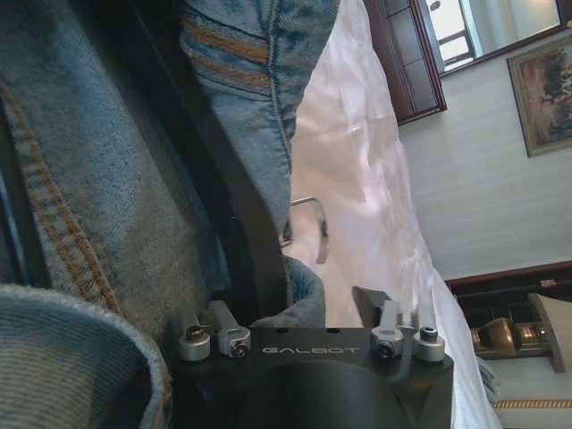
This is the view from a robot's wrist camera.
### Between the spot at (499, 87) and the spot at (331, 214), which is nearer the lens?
the spot at (331, 214)

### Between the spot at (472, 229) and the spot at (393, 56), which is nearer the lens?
the spot at (393, 56)

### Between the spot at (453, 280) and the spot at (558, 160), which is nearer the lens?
the spot at (558, 160)

